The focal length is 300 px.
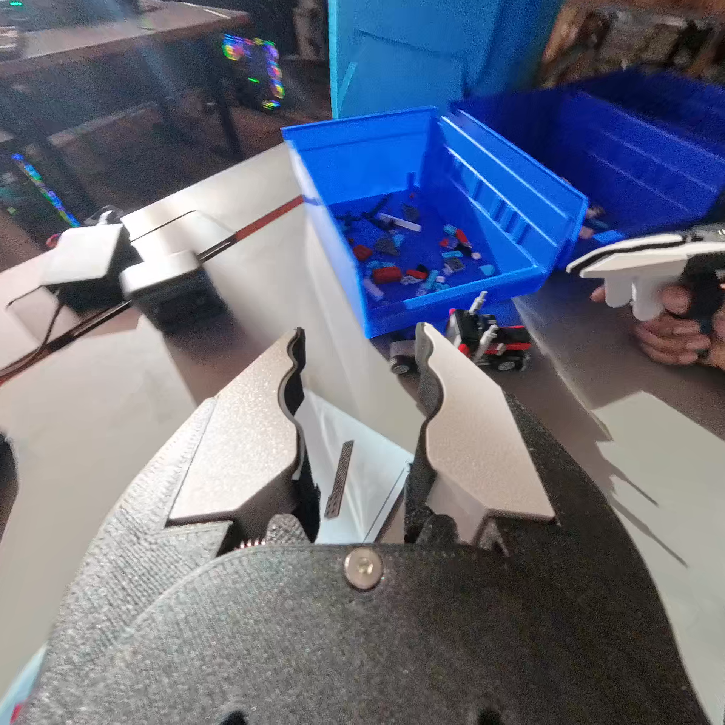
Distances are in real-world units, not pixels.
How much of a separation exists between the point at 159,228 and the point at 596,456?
0.590 metres

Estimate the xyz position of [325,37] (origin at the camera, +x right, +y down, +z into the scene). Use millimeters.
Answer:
(-417, -3646, 3413)

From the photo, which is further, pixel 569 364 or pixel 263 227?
pixel 263 227

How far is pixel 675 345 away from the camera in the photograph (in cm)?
28.3

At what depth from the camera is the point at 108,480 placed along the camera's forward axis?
24.9 cm

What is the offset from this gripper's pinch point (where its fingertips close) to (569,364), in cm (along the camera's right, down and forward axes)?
(21.4, 1.9, 16.2)

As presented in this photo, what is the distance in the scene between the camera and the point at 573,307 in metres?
0.358

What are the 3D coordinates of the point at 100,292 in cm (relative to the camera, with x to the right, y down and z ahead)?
(-30.2, -8.1, 35.1)

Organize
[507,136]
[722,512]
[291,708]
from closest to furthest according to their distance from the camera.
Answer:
[291,708], [722,512], [507,136]

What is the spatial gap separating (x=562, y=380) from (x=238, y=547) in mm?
330

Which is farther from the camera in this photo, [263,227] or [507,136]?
[507,136]

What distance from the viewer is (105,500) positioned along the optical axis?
24.1 cm

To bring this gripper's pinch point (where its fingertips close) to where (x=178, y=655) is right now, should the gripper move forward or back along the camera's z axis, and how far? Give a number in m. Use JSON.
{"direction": "back", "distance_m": 0.111}

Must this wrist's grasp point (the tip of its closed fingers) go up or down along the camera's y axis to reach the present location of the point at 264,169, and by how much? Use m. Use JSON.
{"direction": "up", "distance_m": 0.321}

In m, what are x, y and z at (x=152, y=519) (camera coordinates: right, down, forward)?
(-0.042, 0.032, 0.061)

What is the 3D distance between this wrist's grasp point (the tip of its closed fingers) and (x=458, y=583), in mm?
117

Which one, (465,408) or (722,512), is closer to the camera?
(465,408)

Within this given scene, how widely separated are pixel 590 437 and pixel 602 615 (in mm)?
279

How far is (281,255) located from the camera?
40.6 centimetres

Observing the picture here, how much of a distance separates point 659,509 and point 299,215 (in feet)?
1.706

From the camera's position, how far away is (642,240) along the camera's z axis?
0.280m

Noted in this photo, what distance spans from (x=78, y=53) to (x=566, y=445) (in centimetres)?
207.7

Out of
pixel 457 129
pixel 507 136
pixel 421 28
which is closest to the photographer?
pixel 457 129

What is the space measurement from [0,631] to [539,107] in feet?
2.692

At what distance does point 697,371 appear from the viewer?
1.015 feet

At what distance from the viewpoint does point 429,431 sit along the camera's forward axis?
0.080 meters

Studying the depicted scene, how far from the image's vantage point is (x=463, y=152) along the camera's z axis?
0.381 metres
